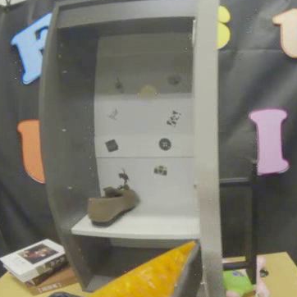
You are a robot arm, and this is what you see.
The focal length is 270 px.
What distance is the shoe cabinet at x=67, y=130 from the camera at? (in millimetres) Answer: 714
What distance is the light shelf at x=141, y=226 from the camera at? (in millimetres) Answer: 667
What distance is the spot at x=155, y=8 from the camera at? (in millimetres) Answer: 545
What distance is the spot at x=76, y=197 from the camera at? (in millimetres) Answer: 738
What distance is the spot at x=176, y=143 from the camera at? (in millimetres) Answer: 851
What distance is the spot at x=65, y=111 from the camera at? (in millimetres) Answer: 695
